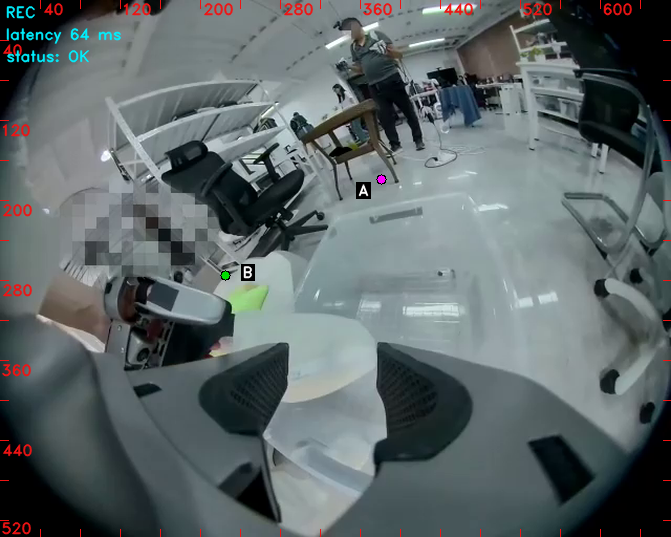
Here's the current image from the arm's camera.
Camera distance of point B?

1.61 m or so.

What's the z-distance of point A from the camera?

1.40 m or so.

